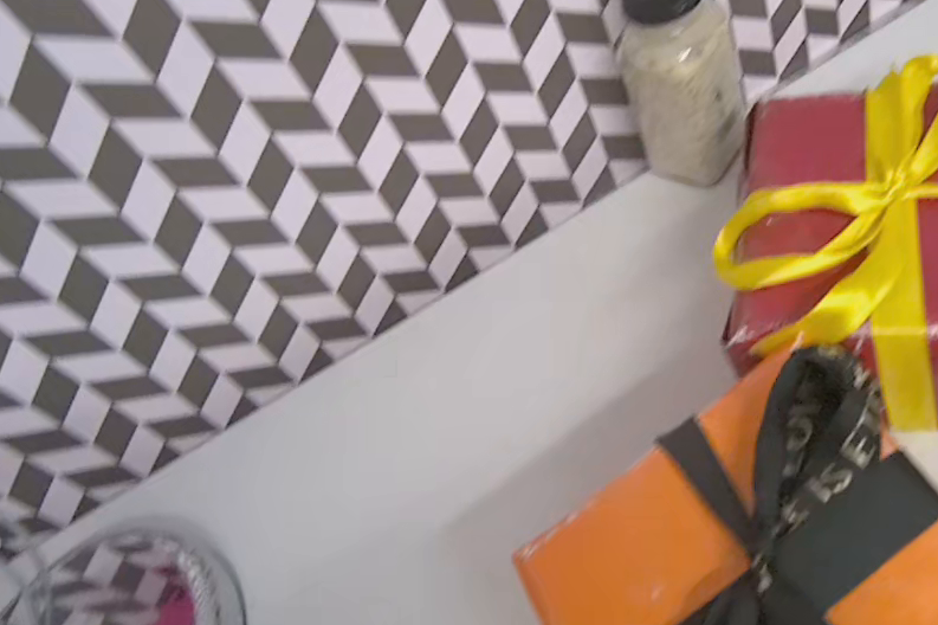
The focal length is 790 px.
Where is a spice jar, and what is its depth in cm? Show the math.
Location: (679, 50)
Endpoints: (623, 82), (735, 52)
Size in pixels = sqrt((735 - 623)^2 + (82 - 52)^2) = 116 px
Actual size: about 6.4 cm
Distance from the camera = focal length * actual size / size in pixels = 790 * 6.4 / 116 = 43.6 cm
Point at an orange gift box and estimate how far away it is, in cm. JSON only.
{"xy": [639, 567], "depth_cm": 26.1}
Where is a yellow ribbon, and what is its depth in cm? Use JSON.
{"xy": [884, 291], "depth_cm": 30.0}
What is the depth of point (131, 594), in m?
0.395
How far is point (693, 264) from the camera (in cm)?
44.7
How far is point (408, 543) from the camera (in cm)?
39.3
